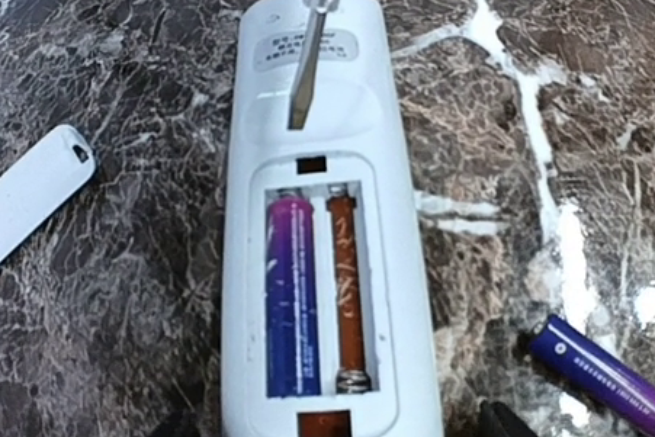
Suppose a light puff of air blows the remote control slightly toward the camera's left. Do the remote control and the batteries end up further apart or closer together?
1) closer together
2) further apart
2) further apart
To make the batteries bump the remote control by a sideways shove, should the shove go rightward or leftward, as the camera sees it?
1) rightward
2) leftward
2) leftward
